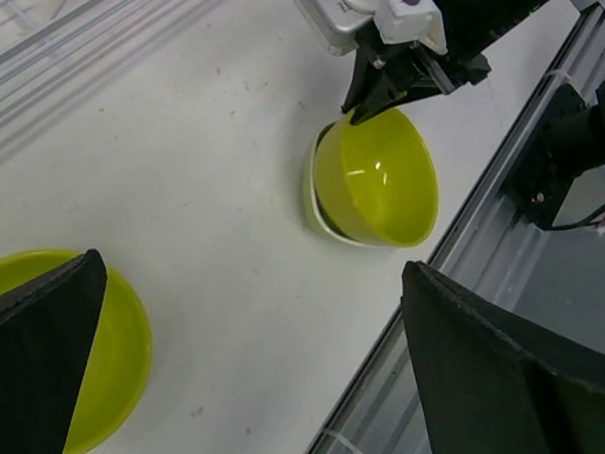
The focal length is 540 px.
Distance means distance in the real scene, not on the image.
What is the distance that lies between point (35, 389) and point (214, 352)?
284 millimetres

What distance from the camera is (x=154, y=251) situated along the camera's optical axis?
379mm

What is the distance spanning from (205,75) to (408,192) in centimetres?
19.2

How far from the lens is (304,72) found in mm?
481

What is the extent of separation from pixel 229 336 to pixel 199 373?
34 millimetres

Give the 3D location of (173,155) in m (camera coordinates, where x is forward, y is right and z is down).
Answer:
(0.402, -0.097, -0.054)

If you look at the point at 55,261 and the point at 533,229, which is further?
the point at 533,229

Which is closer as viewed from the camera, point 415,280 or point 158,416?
point 415,280

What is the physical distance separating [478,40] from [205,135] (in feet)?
0.70

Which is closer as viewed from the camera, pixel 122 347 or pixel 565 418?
pixel 565 418

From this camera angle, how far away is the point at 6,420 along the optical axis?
0.10 metres

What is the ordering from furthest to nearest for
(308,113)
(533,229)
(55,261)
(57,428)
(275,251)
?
(533,229)
(308,113)
(275,251)
(55,261)
(57,428)

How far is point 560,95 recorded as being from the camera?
646 mm

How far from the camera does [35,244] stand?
13.44 inches

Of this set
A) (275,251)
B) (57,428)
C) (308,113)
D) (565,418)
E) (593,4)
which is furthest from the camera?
(593,4)

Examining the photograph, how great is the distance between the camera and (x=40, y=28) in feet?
1.22

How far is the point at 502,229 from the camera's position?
0.56 metres

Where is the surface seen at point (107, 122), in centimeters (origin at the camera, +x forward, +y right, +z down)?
(38.2, -14.2, -7.6)

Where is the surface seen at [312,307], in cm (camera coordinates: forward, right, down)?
(43.3, 0.8, 6.3)

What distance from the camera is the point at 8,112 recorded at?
350 mm

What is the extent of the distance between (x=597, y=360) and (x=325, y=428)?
1.192ft

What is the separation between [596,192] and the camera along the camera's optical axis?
0.64 meters

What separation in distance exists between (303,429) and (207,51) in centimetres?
30.7
